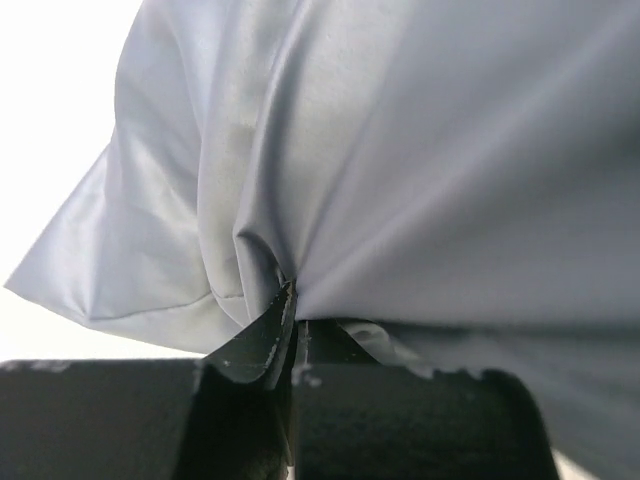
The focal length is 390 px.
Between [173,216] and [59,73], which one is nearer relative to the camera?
[173,216]

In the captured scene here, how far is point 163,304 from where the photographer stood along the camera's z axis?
0.213 metres

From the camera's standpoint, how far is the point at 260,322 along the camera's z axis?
100mm

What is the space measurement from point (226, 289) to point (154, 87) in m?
0.118

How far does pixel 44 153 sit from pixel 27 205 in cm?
3.4

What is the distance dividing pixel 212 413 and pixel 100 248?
21.4cm

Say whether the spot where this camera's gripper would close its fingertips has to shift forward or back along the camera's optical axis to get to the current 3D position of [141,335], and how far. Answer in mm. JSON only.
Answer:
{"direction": "forward", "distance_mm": 64}

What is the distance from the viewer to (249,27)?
0.558ft

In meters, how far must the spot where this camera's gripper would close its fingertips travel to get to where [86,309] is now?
0.139

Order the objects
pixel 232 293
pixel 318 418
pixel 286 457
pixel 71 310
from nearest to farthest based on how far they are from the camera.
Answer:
pixel 318 418
pixel 286 457
pixel 232 293
pixel 71 310

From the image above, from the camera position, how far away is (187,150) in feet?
0.689

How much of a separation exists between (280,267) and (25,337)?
159 millimetres

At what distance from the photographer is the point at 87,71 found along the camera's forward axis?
25.4cm

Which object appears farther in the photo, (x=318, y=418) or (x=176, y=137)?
(x=176, y=137)

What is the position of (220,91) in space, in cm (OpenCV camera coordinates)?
(-4.3, -6.7, 17.2)

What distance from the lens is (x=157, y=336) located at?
0.215m

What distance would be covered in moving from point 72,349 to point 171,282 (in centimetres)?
6.7

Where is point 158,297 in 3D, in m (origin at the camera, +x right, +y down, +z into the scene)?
(-0.087, 0.029, 0.213)

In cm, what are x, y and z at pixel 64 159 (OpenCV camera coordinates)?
(-15.4, -5.2, 23.7)

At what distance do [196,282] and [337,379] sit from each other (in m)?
0.193

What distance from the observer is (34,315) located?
0.214 meters

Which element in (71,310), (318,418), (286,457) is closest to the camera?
(318,418)

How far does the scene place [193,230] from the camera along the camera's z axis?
212 millimetres

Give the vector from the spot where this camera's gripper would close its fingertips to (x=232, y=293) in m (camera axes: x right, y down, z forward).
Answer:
(-0.034, 0.006, 0.033)

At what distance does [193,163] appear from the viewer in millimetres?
210

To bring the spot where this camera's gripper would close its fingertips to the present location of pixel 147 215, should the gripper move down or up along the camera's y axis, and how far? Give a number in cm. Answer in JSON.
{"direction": "up", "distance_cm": 3.3}

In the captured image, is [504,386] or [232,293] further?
[232,293]
